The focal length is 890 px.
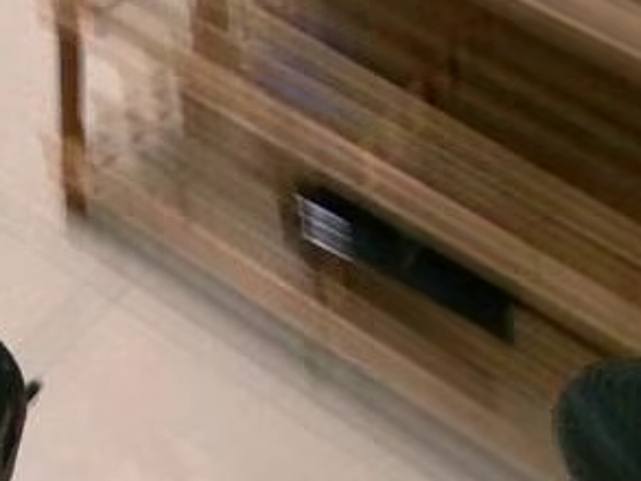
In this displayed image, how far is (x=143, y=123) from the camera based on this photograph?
105.1 centimetres

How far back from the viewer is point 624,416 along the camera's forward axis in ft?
0.293

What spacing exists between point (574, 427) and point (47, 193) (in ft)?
3.028

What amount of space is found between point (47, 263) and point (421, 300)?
38.7cm

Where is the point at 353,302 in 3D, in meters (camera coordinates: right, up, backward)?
(0.032, -0.063, -0.890)

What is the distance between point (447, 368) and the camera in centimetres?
87.3

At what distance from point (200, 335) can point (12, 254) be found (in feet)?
0.707

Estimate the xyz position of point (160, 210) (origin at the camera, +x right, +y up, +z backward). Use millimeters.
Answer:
(-163, 30, -889)

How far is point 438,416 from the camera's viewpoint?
2.837ft

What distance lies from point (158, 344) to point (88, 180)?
182 millimetres

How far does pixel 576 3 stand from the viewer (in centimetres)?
50.6

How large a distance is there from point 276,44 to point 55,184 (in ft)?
1.035

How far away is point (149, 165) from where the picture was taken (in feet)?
3.308

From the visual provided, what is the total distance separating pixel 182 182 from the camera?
3.282 feet

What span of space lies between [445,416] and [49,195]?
485 millimetres

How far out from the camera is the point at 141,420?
816mm

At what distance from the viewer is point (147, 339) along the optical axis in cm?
86.9

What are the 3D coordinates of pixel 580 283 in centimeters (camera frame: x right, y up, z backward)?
(20.4, -3.4, -71.5)
